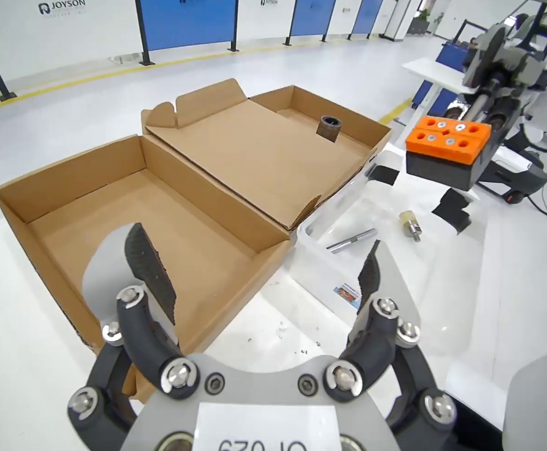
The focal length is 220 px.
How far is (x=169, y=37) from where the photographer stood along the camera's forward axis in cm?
240.0

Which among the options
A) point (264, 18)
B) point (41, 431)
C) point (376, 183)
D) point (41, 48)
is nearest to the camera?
point (41, 431)

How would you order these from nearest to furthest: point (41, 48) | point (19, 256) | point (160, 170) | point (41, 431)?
1. point (41, 431)
2. point (19, 256)
3. point (160, 170)
4. point (41, 48)

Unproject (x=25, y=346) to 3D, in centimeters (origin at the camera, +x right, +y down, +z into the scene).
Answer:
(-26.3, 12.8, 19.2)

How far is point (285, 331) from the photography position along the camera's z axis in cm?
26.3

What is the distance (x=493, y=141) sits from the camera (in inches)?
8.03

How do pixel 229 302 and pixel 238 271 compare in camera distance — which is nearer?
pixel 229 302

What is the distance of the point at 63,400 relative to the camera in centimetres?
17.6

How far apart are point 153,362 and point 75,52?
296.8 centimetres

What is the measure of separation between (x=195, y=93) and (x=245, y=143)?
15.0 centimetres

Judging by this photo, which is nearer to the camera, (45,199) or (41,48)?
(45,199)

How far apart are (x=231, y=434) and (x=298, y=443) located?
0.01m

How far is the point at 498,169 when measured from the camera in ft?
6.16

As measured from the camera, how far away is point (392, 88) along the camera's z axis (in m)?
3.35

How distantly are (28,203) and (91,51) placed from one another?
106.21 inches

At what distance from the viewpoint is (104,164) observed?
1.084 ft

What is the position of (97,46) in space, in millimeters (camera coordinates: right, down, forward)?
(-1685, -1738, 1894)

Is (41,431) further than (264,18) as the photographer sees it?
No

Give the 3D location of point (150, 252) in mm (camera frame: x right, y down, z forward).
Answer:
(-59, 13, 100)

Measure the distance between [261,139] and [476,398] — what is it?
873mm

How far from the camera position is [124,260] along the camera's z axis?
7.9cm

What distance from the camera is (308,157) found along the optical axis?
1.380 ft

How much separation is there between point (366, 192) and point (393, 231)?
0.343ft
